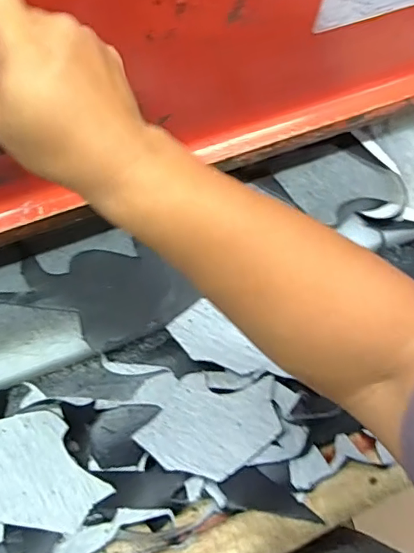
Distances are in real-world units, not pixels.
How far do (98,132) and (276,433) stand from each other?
307 mm

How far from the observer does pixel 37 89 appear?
244 millimetres

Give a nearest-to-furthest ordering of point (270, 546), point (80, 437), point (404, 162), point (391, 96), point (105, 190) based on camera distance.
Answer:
point (105, 190)
point (270, 546)
point (80, 437)
point (391, 96)
point (404, 162)

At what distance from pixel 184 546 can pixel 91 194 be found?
30.4 cm

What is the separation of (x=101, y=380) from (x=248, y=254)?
0.925 ft

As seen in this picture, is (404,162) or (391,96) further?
(404,162)

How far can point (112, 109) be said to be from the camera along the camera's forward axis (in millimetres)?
267

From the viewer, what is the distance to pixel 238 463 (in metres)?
0.438

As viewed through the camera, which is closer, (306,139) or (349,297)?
(349,297)

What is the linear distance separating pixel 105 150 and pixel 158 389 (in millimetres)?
291

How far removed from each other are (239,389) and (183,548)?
142mm

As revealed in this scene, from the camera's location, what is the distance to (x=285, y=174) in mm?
568

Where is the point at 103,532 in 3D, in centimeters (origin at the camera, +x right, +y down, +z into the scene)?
(-8.6, 21.3, 42.0)

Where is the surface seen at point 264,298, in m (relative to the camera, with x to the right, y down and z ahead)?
(0.032, 0.013, 0.285)

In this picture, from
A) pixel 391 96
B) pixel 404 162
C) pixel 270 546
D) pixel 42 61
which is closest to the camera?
pixel 42 61

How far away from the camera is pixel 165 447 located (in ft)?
1.467

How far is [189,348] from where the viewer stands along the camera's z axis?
18.96 inches

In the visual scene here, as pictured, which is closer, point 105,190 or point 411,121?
point 105,190

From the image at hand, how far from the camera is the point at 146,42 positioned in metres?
0.355

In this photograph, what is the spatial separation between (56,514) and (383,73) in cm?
51.0

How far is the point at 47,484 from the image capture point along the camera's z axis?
440 mm

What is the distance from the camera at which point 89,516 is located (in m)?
0.430

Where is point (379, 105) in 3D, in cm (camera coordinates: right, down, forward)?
(17.6, -17.5, 52.6)
